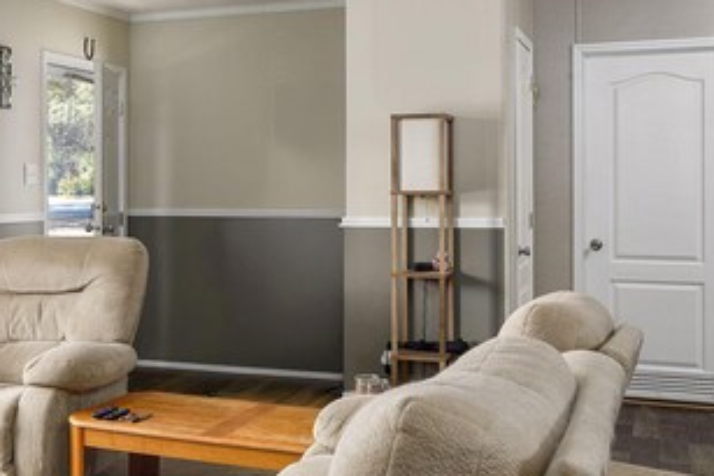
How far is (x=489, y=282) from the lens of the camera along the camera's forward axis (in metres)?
5.31

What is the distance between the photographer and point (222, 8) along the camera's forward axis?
6.67 metres

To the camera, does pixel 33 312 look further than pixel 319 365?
No

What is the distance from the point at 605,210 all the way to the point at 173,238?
2.73m

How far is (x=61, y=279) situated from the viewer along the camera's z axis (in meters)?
4.37

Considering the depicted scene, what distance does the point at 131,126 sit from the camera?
6955 millimetres

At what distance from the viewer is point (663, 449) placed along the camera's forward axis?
5.14 meters

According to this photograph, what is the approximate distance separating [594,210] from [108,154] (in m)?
3.04

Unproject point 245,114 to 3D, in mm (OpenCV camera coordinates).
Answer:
(-731, -808, 6743)

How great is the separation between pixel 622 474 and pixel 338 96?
9.65 ft

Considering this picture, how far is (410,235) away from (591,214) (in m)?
1.35

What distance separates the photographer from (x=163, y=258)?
6904mm

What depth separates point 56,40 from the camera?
6058mm

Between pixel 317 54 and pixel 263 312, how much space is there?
1690 mm

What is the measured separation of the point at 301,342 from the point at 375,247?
4.73ft

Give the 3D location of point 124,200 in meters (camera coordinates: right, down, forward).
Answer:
(-1.57, -0.25, 6.89)

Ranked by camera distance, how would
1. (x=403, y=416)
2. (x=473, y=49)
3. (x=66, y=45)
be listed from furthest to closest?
(x=66, y=45), (x=473, y=49), (x=403, y=416)

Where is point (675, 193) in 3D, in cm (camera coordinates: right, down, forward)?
(175, -25, 610)

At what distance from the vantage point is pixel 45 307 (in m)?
4.36

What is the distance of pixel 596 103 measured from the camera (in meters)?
6.18

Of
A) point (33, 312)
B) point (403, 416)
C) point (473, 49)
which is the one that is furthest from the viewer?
point (473, 49)

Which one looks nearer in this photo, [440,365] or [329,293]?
[440,365]

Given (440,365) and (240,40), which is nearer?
(440,365)
